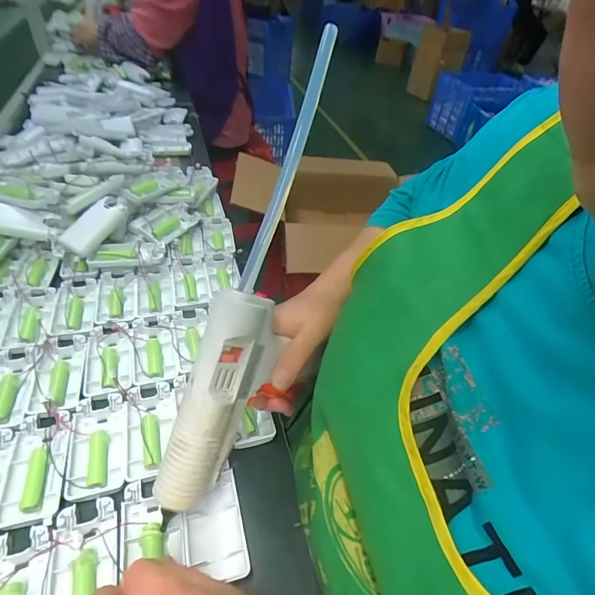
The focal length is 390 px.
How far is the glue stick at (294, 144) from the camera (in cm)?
30.0
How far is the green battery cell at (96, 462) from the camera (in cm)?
34.0
